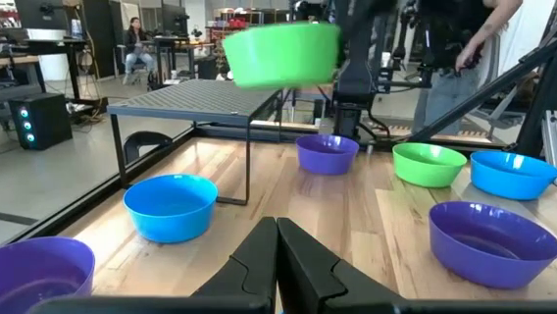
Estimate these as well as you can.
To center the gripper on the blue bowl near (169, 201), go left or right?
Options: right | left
left
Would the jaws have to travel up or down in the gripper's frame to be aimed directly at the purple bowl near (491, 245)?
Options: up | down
down
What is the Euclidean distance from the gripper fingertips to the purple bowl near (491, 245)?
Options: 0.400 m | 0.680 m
0.400 m
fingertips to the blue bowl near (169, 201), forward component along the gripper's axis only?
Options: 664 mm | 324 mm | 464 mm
324 mm
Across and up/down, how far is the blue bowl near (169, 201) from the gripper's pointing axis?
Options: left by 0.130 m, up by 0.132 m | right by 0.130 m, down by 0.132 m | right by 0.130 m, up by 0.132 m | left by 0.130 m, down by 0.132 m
left by 0.130 m, down by 0.132 m
